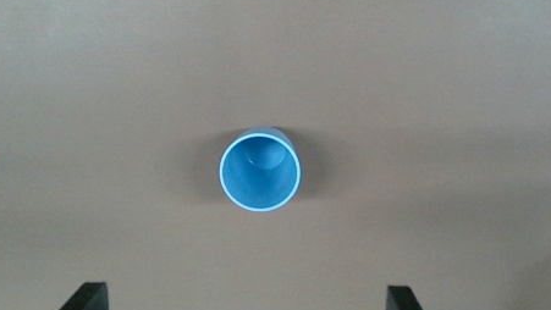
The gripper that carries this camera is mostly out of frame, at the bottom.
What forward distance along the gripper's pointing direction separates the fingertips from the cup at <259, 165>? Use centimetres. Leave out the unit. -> 39.6
